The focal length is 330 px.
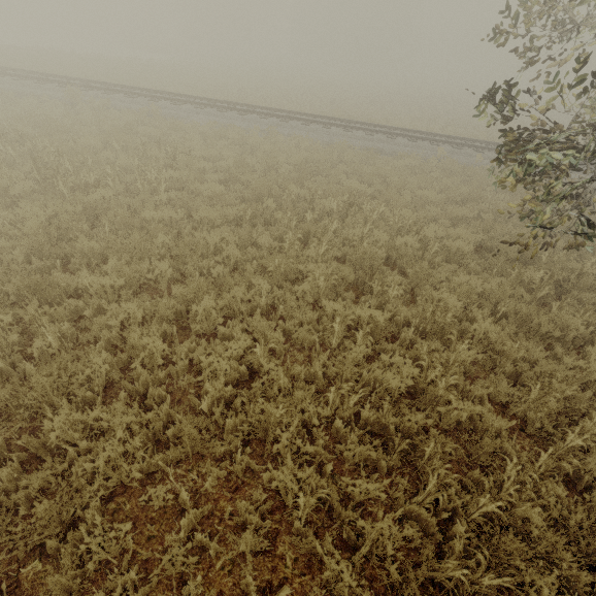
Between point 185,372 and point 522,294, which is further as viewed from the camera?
point 522,294

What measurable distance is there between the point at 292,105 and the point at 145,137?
11.8 m

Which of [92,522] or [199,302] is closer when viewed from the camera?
[92,522]

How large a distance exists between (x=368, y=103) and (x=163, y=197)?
23880 millimetres

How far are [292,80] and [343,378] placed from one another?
35.0m

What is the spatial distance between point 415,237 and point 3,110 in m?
17.4

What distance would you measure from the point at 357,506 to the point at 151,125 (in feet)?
54.2

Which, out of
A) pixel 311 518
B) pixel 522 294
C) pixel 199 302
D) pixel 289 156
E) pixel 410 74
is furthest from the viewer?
pixel 410 74

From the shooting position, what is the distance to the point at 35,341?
15.0 feet

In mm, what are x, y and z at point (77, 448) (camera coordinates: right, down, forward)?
(-2516, 1716, 3644)

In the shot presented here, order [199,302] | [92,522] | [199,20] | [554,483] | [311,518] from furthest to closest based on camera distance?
[199,20] > [199,302] > [554,483] > [311,518] > [92,522]

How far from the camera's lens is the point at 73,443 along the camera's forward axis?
3.90m

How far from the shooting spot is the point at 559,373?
5411 mm

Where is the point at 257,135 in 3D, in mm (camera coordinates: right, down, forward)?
(-1837, -7224, 14951)

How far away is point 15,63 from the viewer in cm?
2292

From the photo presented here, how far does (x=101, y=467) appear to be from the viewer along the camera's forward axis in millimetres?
3228

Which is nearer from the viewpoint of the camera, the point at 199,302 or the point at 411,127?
the point at 199,302

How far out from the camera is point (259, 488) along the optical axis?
378 centimetres

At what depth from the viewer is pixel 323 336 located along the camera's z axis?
5.81 m

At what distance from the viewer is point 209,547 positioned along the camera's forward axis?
126 inches

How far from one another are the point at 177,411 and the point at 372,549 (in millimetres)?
2835
